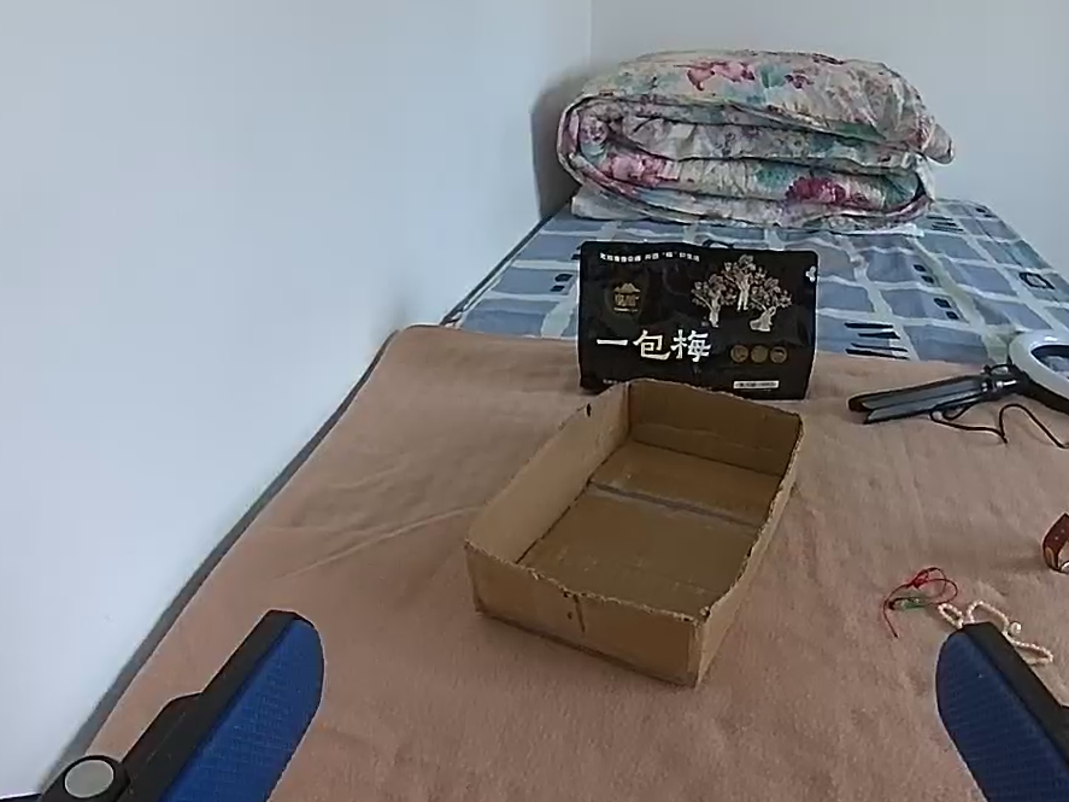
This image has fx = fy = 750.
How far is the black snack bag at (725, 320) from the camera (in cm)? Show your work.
Actual size ≈ 23.4 cm
Edges: (577, 314), (814, 325)
Size in the image = √((814 − 577)² + (325 − 314)²) = 237 px
Distance from the camera = focal length × actual size / size in the image = 750 × 23.4 / 237 = 74.1 cm
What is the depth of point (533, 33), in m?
1.23
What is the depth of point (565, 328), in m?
0.93
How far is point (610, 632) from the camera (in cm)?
42.6
